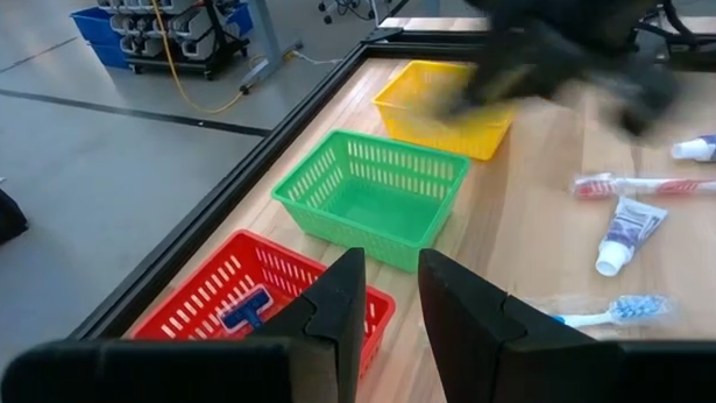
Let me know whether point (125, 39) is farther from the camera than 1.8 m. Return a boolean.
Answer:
True
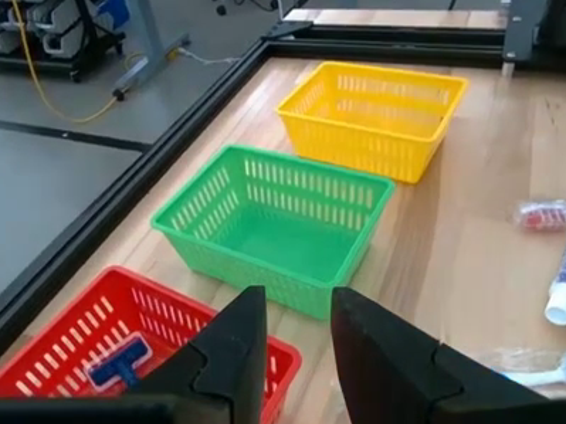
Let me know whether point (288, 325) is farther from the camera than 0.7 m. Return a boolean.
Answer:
False
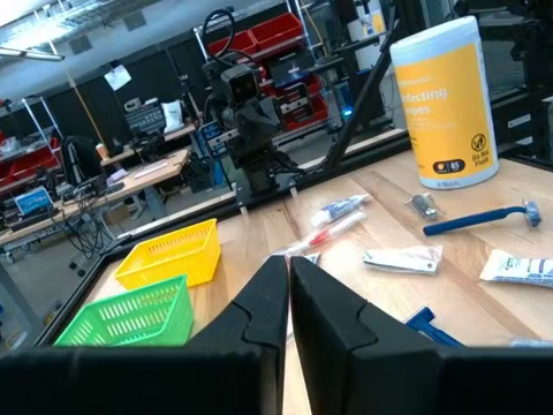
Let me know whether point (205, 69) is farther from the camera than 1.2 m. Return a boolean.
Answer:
False
